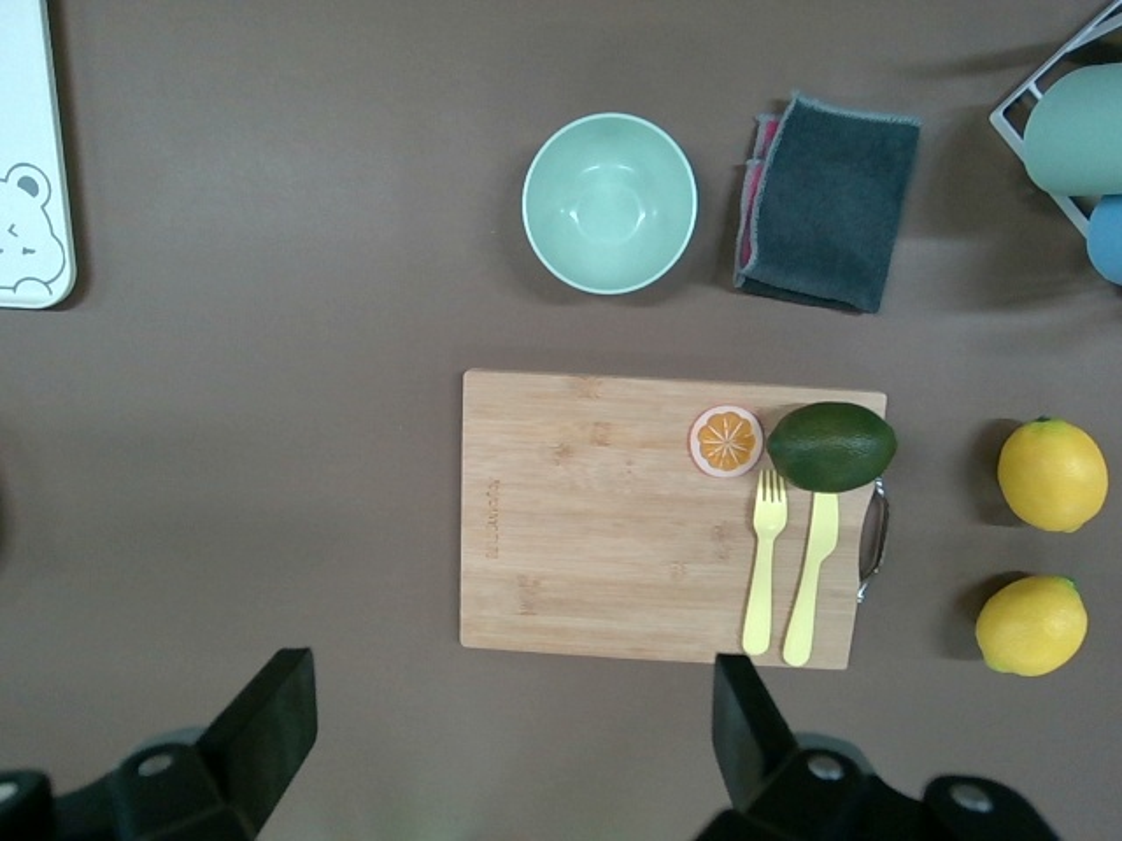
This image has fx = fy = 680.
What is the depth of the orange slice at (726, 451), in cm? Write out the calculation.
True size: about 5.7 cm
Opposite edges: (726, 405), (726, 477)
Size in pixels = 477 - 405 = 72 px
Depth = focal length * true size / size in pixels = 680 * 5.7 / 72 = 53.8 cm
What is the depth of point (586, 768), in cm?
60.6
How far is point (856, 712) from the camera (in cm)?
58.4
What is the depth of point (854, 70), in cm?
48.9
